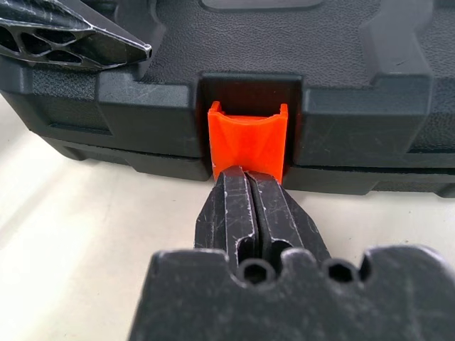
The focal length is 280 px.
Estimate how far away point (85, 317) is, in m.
0.12
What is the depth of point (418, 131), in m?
0.09
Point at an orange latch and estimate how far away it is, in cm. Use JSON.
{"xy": [250, 142], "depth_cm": 9.4}
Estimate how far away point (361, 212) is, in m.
0.13
